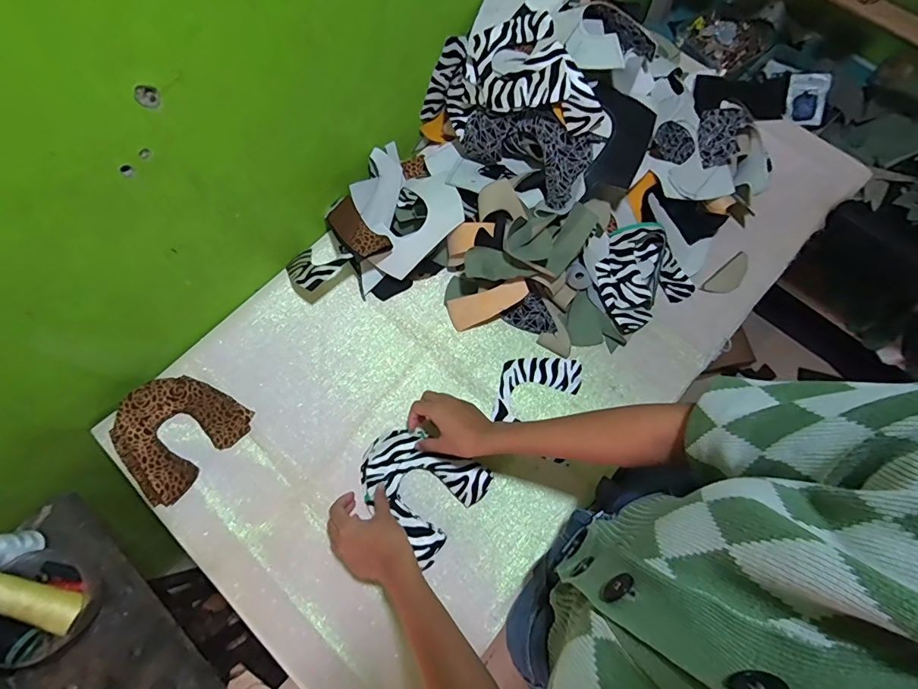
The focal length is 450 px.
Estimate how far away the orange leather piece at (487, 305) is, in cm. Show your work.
Edge pixels: (449, 317), (529, 291)
Real size: about 13.1 cm
Apparent size = sqrt((529 - 449)^2 + (317 - 291)^2) = 84 px
Depth = focal length * real size / apparent size = 450 * 13.1 / 84 = 70.2 cm
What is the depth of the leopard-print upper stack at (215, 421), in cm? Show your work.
Edge pixels: (149, 502), (246, 407)
Real size: about 19.7 cm
Apparent size = sqrt((246 - 149)^2 + (502 - 407)^2) = 136 px
Depth = focal length * real size / apparent size = 450 * 19.7 / 136 = 65.2 cm
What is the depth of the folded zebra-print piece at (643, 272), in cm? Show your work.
Edge pixels: (607, 237), (651, 319)
Real size: about 14.8 cm
Apparent size = sqrt((651 - 607)^2 + (319 - 237)^2) = 93 px
Depth = focal length * real size / apparent size = 450 * 14.8 / 93 = 71.6 cm
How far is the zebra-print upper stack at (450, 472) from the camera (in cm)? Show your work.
Edge pixels: (377, 437), (468, 507)
Real size: about 15.9 cm
Apparent size = sqrt((468 - 377)^2 + (507 - 437)^2) = 115 px
Depth = focal length * real size / apparent size = 450 * 15.9 / 115 = 62.2 cm
